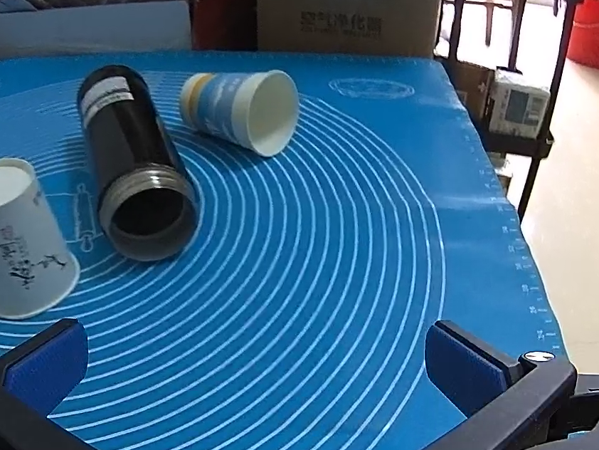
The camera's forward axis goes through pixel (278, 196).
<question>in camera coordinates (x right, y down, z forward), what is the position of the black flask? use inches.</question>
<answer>(-3.1, -0.8, 12.2)</answer>
